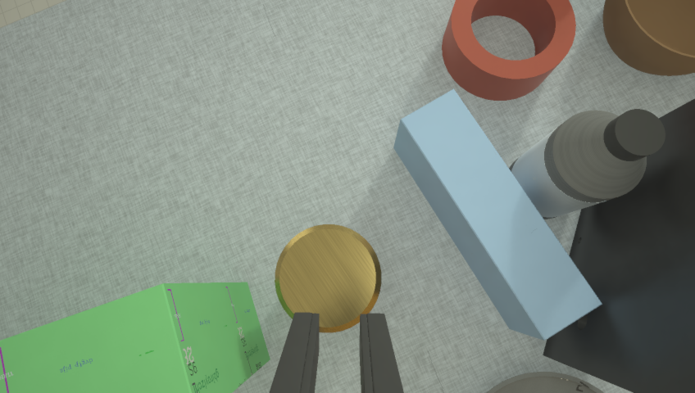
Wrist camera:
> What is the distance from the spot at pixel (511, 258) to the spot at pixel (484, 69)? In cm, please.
17.1 cm
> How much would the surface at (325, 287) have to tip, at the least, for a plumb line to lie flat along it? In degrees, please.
90 degrees
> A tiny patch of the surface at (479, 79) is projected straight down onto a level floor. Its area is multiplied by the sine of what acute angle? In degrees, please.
0 degrees
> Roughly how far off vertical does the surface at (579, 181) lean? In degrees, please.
33 degrees
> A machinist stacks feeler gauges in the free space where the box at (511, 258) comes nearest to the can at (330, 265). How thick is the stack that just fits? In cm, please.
7.4 cm
